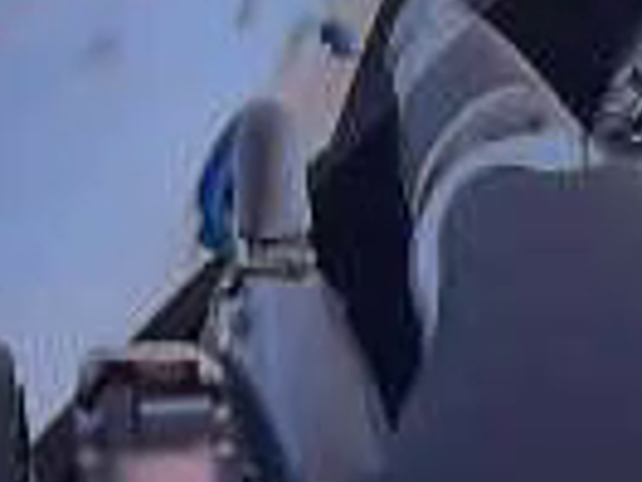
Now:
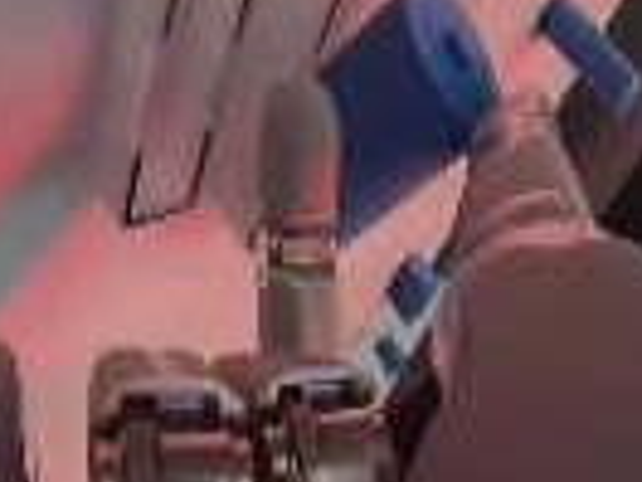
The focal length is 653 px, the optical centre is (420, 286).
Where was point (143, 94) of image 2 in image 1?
out of view
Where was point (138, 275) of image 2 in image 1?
out of view
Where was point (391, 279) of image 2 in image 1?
out of view
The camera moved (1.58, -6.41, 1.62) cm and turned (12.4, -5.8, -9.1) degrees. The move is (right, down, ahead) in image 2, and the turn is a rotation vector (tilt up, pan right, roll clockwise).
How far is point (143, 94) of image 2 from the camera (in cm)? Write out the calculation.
Same point in image 1: out of view, so can't triangulate
Estimated depth ≈ 11.2 cm
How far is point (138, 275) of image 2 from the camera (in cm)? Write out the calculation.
Same point in image 1: out of view, so can't triangulate
Estimated depth ≈ 16.2 cm
